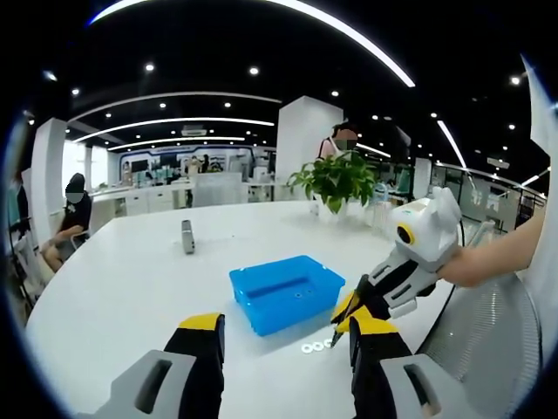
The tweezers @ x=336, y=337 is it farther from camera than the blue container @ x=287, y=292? No
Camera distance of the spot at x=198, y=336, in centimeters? Roughly 7.3 cm.
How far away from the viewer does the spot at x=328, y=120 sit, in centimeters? Roughly 299.0 cm.
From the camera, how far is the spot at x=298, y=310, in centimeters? 24.9 cm or so.
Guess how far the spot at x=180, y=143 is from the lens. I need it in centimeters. The camera is 417.7 cm from the spot at x=180, y=143.
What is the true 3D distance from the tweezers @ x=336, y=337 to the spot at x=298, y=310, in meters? Straight line: 0.070 m.
